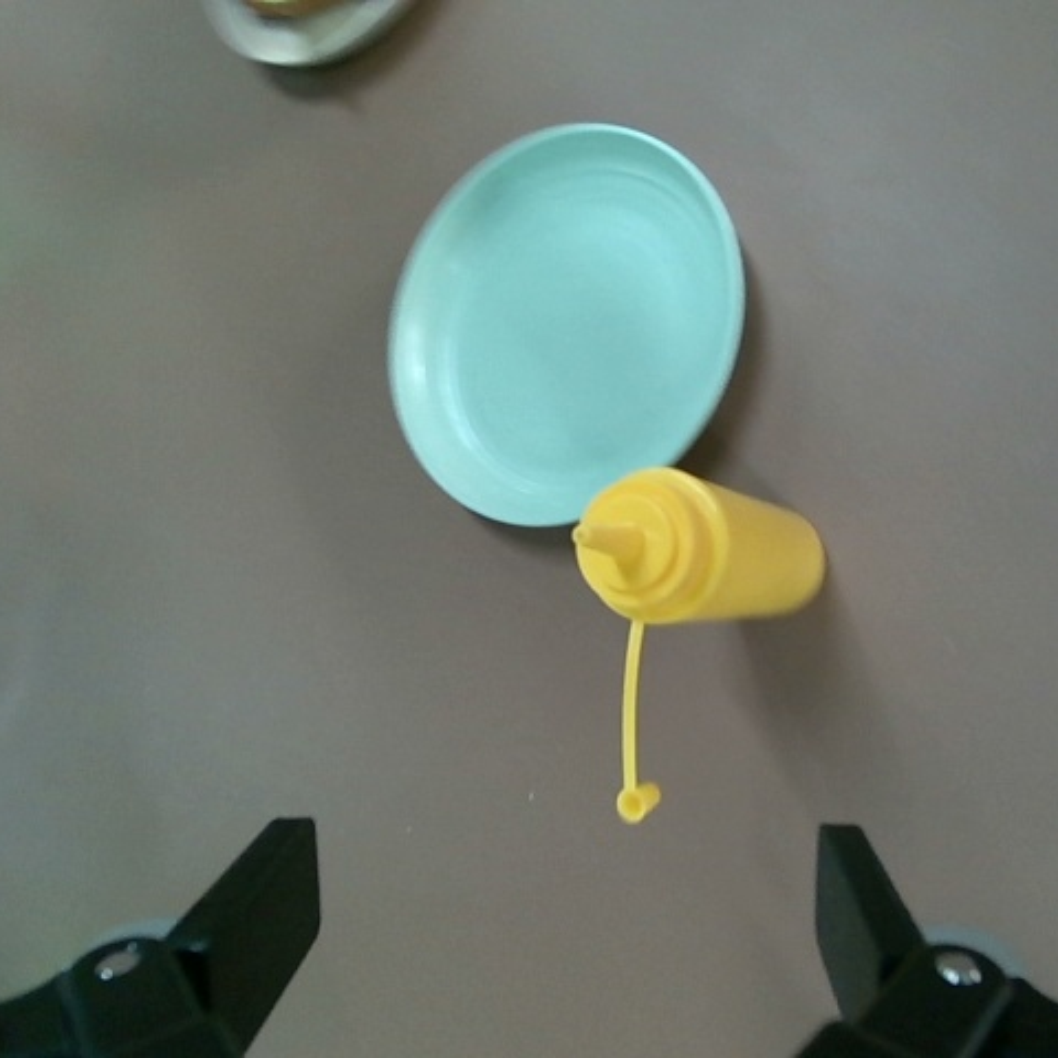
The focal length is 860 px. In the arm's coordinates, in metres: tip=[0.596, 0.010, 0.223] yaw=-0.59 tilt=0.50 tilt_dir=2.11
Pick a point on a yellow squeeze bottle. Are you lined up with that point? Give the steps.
Yellow squeeze bottle: at (677, 549)
Going straight down, the gripper lands at: (835, 712)
Offset right in the picture ≈ -0.011 m
Offset up in the picture ≈ 0.061 m
Picture right, in the arm's axes = (cos(yaw), sin(yaw)) = (cos(-0.59), sin(-0.59)) = (0.831, -0.556)
Picture up, in the arm's axes = (-sin(yaw), cos(yaw)) = (0.556, 0.831)
Move = offset right · picture right + offset up · picture up = -0.011 · (0.831, -0.556) + 0.061 · (0.556, 0.831) = (0.025, 0.057) m
New position = tip + move = (0.596, 0.010) + (0.025, 0.057) = (0.621, 0.067) m
Distance to move = √(0.025² + 0.057²) = 0.062 m
Lined up (within 0.02 m)? 0.062 ≥ 0.02, so no
